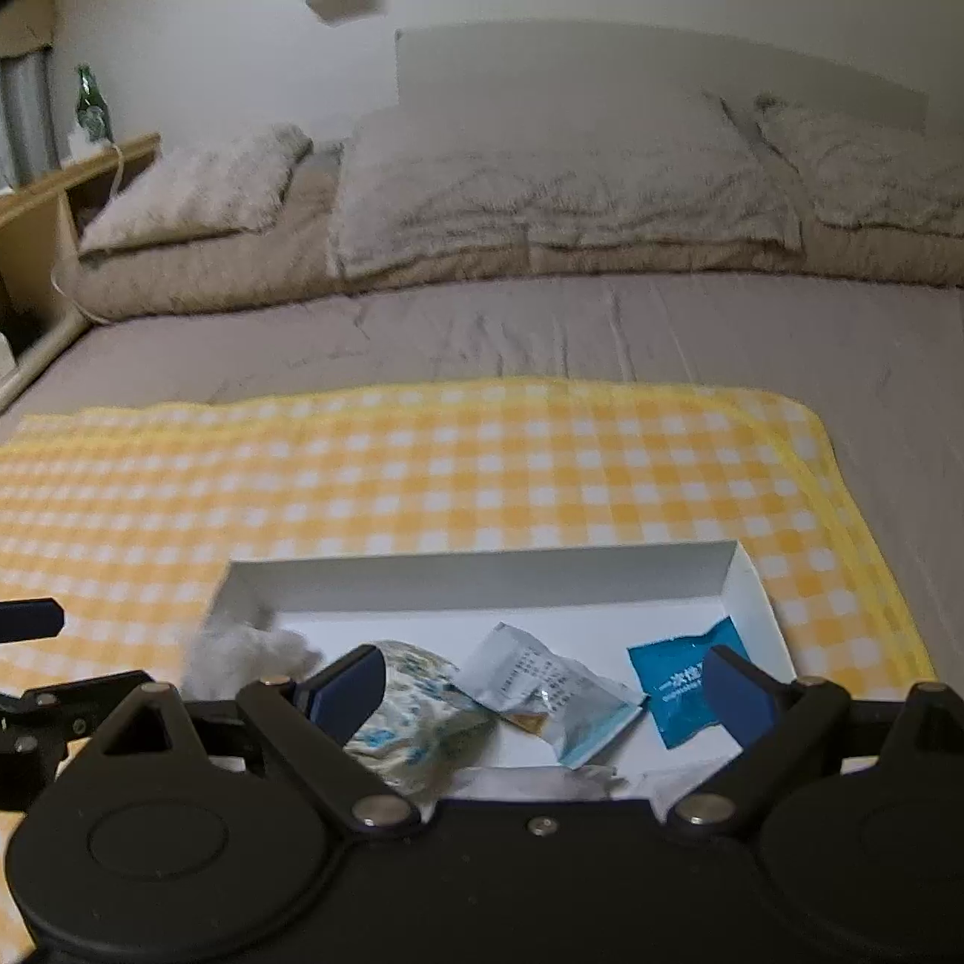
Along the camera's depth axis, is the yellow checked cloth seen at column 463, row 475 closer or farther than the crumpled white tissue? Farther
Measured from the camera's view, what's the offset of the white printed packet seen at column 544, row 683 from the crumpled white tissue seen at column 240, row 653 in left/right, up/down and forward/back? 16.2 centimetres to the right, then 1.4 centimetres down, then 2.4 centimetres forward
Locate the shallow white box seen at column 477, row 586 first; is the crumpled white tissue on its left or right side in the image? Left
